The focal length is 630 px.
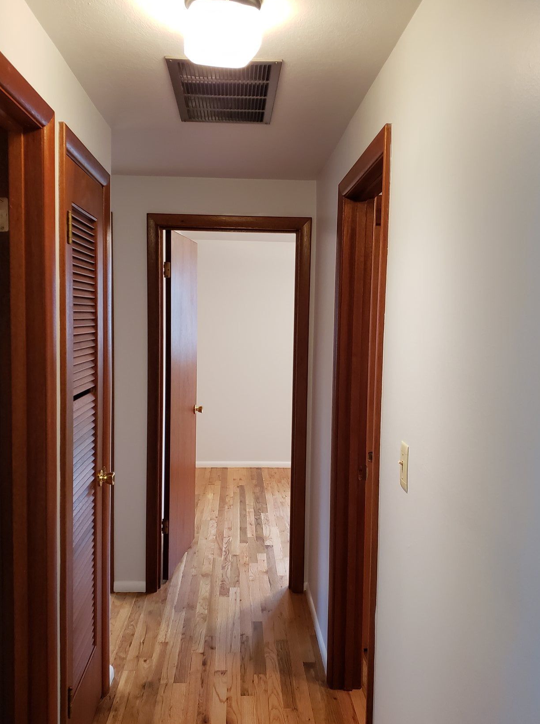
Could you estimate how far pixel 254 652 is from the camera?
2.84 m

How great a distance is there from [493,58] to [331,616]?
215 cm

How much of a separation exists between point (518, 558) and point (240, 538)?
363 centimetres

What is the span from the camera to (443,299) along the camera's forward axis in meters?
1.28

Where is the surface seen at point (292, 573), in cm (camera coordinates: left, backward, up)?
(-13, -351, -118)

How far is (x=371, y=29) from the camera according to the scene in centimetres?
161

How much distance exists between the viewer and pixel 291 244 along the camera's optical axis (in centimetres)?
600

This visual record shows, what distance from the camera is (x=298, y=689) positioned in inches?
100

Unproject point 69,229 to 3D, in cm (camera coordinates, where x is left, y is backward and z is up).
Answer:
(59, -189, 39)

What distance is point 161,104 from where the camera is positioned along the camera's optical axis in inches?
86.8

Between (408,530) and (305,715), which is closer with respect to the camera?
(408,530)

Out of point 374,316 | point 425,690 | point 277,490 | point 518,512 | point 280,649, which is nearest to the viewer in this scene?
point 518,512

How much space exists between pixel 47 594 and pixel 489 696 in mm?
1237

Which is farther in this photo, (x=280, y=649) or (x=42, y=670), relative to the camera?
(x=280, y=649)

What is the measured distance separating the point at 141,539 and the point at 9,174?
232 cm

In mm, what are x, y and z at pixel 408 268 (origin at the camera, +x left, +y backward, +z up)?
(-338, -1560, 228)

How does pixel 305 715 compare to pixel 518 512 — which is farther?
pixel 305 715

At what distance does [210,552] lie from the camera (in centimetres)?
407

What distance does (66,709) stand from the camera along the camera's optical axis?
1.90 metres

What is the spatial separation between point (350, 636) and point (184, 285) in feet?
7.40

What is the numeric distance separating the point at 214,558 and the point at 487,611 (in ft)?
10.4

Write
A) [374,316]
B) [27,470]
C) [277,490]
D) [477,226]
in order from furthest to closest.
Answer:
[277,490] > [374,316] > [27,470] > [477,226]

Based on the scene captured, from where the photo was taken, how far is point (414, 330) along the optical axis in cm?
149
